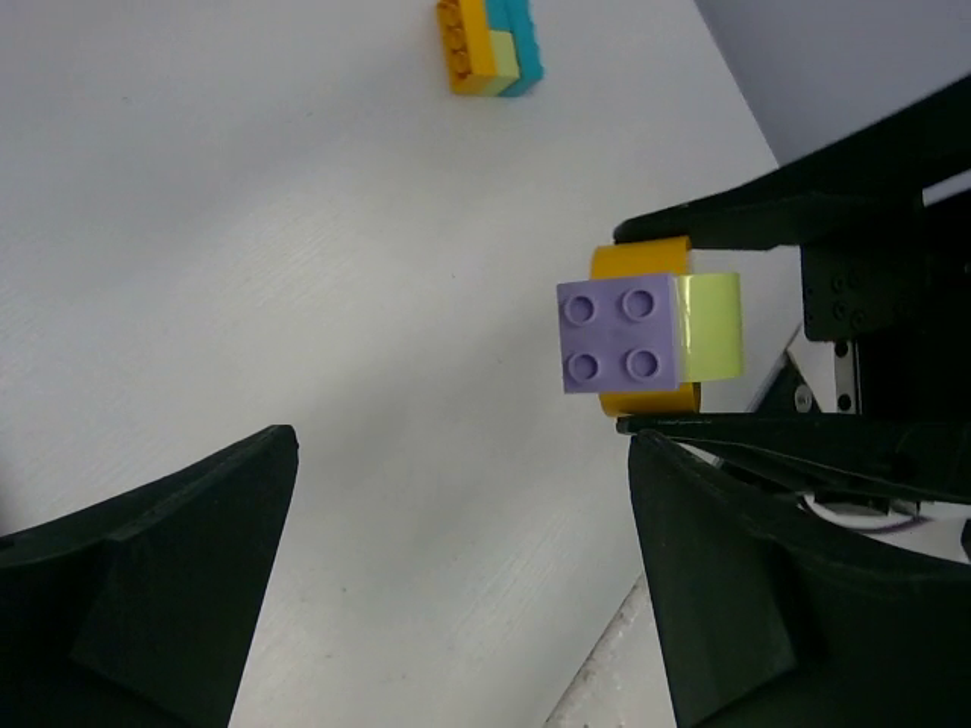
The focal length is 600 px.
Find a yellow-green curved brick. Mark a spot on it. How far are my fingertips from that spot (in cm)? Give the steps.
Where the fingertips would meet: pixel (457, 440), depth ≈ 14.9 cm
Yellow-green curved brick: pixel (709, 296), depth ≈ 17.1 cm
Ahead = object depth − fingertip depth = 17.1 − 14.9 = 2.2 cm
Right of the fingertips ≈ 7.2 cm
Down from the fingertips ≈ -3.9 cm
Distance = √(ahead² + right² + down²) = √(2.2² + 7.2² + (-3.9)²) = 8.5 cm
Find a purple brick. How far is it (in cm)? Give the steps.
Position in the image: (618, 322)
Opposite edges: (560, 339), (678, 331)
Span in the image = √((678 − 560)² + (339 − 331)²) = 118 px
True span ≈ 3.1 cm
Distance = focal length × true span ÷ span in the image = 600 × 3.1 ÷ 118 = 15.8 cm
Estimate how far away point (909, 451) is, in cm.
15.5
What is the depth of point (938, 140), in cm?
15.5
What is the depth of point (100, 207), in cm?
30.3
